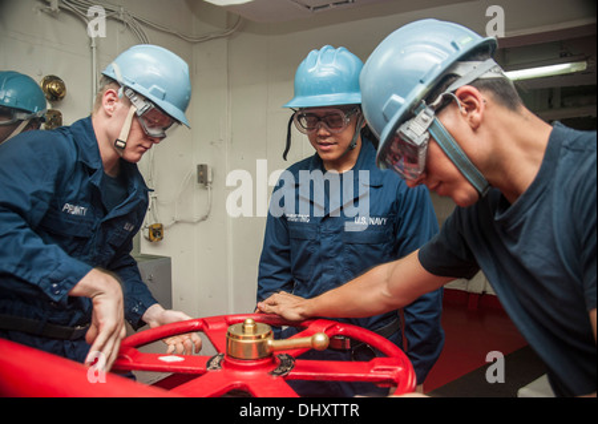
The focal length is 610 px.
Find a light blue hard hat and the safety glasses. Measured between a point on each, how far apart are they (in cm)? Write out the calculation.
Light blue hard hat: at (412, 69), depth ~ 103.3 cm
Safety glasses: at (323, 117), depth ~ 164.9 cm
Difference across the image ~ 12.8 cm
Depth difference = 164.9 - 103.3 = 61.6 cm
Straight-line distance = sqrt(difference across the image**2 + depth difference**2) = sqrt(12.8**2 + 61.6**2) = 62.9 cm
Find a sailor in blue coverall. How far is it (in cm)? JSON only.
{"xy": [346, 222], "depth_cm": 159.3}
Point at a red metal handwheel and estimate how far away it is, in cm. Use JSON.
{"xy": [267, 367], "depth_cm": 115.0}
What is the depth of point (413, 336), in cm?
155.3
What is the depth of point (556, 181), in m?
0.947
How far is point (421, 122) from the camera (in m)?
1.016
